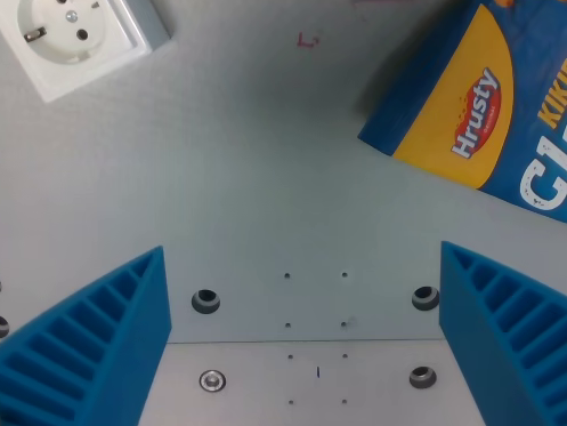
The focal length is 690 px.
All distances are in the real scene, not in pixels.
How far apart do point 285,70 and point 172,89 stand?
2.53 inches

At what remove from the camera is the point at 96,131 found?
1.315 ft

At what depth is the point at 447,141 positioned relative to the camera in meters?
0.371

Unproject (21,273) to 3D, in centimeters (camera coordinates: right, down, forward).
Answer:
(-16.4, 3.8, 43.9)

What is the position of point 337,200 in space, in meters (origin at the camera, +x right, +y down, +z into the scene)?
(0.033, -0.008, 0.420)

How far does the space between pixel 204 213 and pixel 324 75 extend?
0.110m

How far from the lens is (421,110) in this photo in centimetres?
36.4

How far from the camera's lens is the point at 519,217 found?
426mm

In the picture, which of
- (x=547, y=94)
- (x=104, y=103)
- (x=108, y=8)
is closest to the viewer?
(x=108, y=8)

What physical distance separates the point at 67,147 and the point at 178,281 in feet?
0.349

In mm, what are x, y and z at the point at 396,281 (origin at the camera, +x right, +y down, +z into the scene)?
(73, 44, 444)

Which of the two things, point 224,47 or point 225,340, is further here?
point 225,340

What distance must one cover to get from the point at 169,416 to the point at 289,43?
0.270 m

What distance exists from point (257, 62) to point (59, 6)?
105 mm

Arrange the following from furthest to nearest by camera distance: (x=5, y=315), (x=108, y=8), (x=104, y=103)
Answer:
1. (x=5, y=315)
2. (x=104, y=103)
3. (x=108, y=8)

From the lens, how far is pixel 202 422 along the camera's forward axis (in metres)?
0.489

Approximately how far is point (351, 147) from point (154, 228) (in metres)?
0.130

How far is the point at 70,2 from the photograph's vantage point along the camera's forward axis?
13.34 inches

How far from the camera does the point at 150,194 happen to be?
0.418 m

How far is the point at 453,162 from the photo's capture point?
1.238 ft

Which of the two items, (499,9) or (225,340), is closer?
(499,9)

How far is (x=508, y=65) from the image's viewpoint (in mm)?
354
